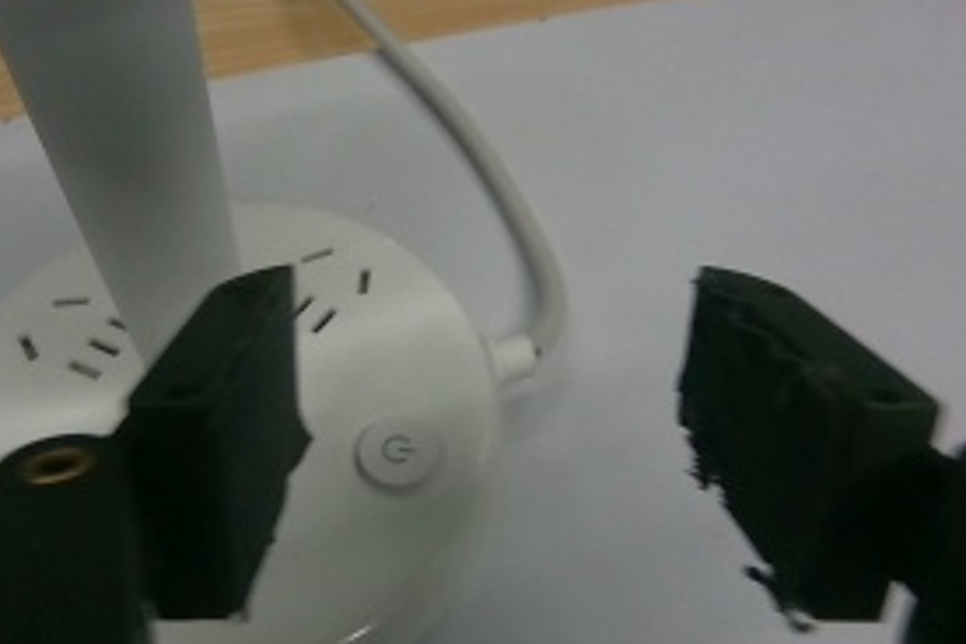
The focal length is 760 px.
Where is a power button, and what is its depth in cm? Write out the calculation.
Location: (393, 453)
Opposite edges: (358, 456), (439, 456)
Apparent span = 439 − 358 = 81 px
Actual span ≈ 1.6 cm
Distance = focal length × actual span ÷ apparent span = 760 × 1.6 ÷ 81 = 15.0 cm
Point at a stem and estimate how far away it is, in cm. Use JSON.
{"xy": [117, 124], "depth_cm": 9.5}
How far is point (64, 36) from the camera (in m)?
0.08
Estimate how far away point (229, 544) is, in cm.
7.6
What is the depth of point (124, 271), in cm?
11.4
